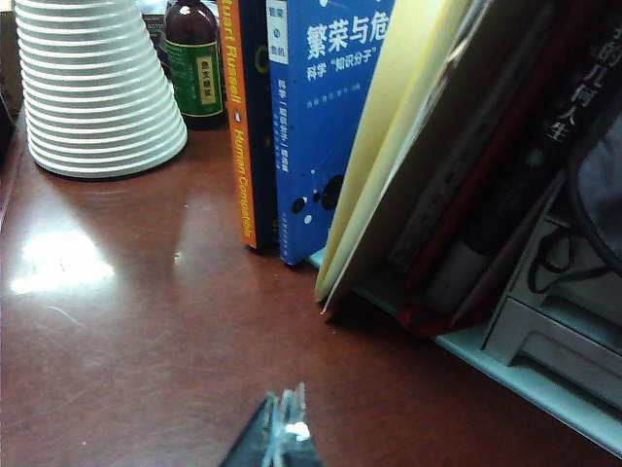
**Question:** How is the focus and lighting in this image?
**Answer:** The image is slightly soft and grainy, with a bright glare reflecting off the surface on the left.

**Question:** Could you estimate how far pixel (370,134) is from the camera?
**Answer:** 0.238 m.

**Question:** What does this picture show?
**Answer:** A glossy reddish-brown desktop with a row of books and folders on the right, a white ridged cone-shaped object and a dark bottle at the back, and a metallic gripper tip at the bottom.

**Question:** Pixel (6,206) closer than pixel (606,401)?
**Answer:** No.

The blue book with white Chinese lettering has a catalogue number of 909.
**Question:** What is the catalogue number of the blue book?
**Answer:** 909

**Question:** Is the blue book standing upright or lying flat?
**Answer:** Standing upright

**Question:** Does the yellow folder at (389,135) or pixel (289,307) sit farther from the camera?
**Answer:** Pixel (289,307).

